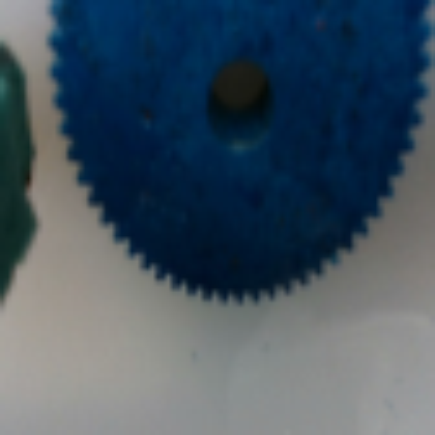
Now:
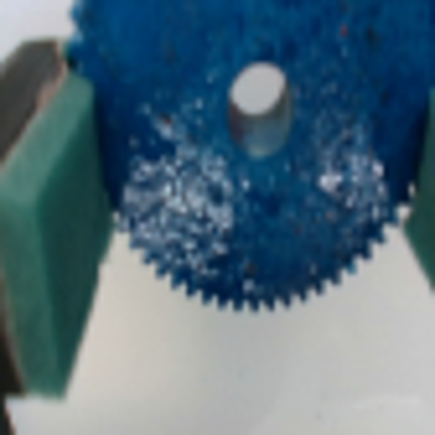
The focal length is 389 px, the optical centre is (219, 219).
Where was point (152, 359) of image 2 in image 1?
[41, 368]
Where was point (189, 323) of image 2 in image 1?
[66, 343]
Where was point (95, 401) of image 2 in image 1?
[2, 394]
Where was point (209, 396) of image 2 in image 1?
[88, 409]
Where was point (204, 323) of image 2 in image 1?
[78, 346]
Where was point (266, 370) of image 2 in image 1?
[134, 398]
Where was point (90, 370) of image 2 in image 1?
out of view
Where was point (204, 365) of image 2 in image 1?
[81, 381]
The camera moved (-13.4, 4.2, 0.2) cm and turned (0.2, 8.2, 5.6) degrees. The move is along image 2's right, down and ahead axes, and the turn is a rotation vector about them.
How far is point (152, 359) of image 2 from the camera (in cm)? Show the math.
Match in image 1: (41, 368)
Lens distortion: too large to triangulate
Depth by eye ≈ 28.1 cm
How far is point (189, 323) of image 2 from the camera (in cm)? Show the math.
Match in image 1: (66, 343)
Lens distortion: too large to triangulate
Depth by eye ≈ 27.3 cm
